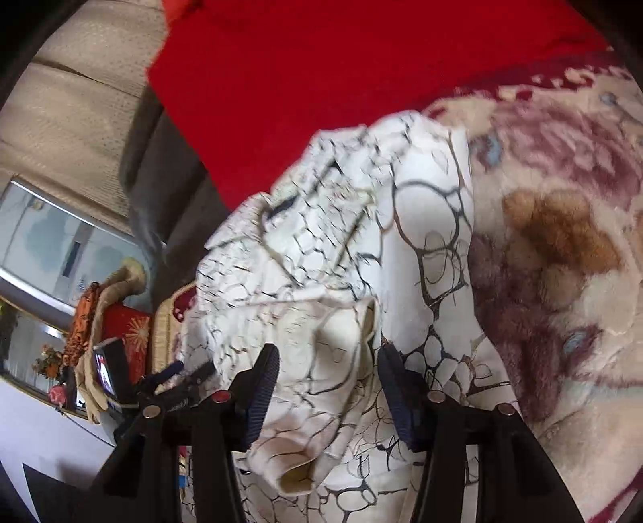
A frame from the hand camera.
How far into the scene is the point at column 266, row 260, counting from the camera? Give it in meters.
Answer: 0.28 m
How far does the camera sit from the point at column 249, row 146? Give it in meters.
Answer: 0.36 m
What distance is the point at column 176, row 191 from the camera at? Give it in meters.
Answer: 0.57 m
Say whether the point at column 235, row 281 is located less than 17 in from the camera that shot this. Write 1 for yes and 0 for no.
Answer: 1
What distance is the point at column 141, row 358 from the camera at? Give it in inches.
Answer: 24 in
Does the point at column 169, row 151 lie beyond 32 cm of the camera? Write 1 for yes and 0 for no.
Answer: 1
